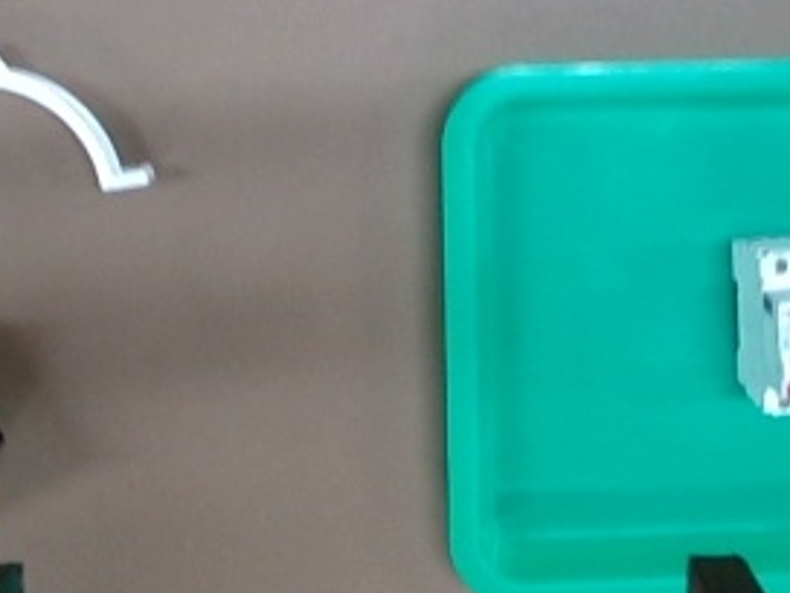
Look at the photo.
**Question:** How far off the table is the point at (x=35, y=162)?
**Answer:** 0.0 cm.

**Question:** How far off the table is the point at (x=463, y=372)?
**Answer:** 1.8 cm.

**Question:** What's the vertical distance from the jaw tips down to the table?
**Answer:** 37.2 cm.

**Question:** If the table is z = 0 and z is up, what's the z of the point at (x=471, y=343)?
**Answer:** 1.9 cm.

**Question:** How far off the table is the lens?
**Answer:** 52.4 cm.

